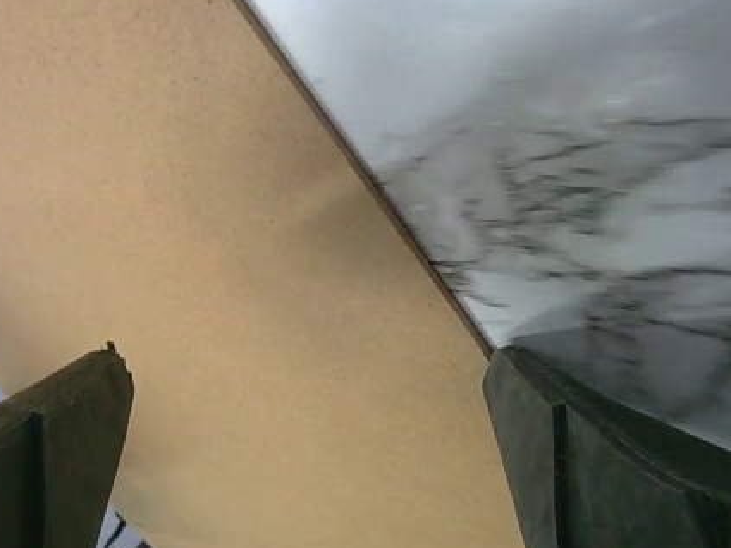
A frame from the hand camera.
deeper of the point at (468, 423) and the point at (264, 454) = the point at (264, 454)
depth of the point at (372, 102) = 12.6 cm
the point at (239, 31) camera depth = 13.2 cm
the point at (530, 363) range from camera = 13.1 cm
the point at (78, 148) z distance from camera = 18.8 cm
